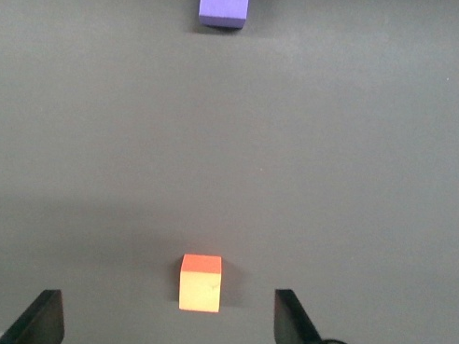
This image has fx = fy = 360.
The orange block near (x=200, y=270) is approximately 5.9 centimeters in width.
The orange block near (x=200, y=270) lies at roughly 53.5 centimeters from the camera.
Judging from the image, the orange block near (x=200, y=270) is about 8.4 centimeters long.
